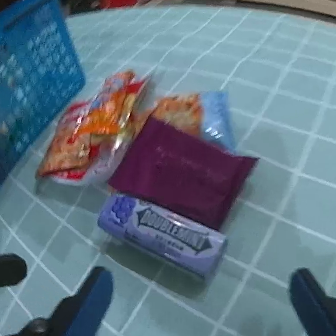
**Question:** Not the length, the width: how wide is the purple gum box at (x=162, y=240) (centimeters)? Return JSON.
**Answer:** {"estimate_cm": 2.6}

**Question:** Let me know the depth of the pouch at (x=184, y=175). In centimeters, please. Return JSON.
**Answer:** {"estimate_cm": 15.1}

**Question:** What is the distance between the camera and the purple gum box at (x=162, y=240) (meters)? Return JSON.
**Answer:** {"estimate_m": 0.137}

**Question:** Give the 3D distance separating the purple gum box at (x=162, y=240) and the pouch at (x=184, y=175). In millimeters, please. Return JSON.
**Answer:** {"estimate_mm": 39}

